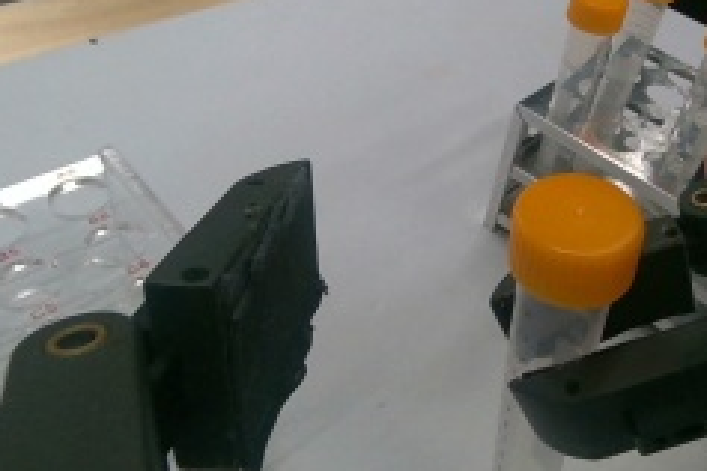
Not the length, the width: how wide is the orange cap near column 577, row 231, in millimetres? approx. 21 millimetres
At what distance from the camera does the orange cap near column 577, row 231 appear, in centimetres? approx. 10.2 centimetres
